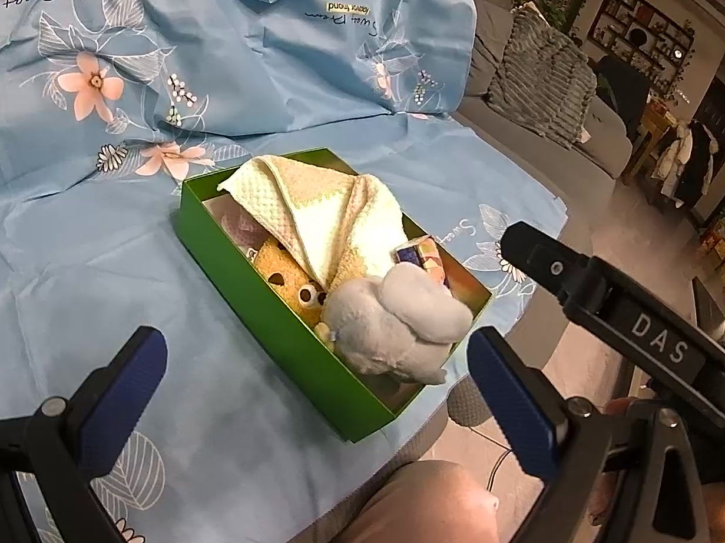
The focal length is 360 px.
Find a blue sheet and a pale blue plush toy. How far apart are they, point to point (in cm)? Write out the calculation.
Blue sheet: at (26, 135), depth ≈ 32.3 cm
Pale blue plush toy: at (396, 324), depth ≈ 23.6 cm
Offset in the image plane ≈ 44.9 cm
Depth offset = 32.3 - 23.6 = 8.7 cm
Total distance = √(offset in the image plane² + depth offset²) = √(44.9² + 8.7²) = 45.7 cm
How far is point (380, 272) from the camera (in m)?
0.318
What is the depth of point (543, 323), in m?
0.460
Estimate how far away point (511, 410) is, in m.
0.076
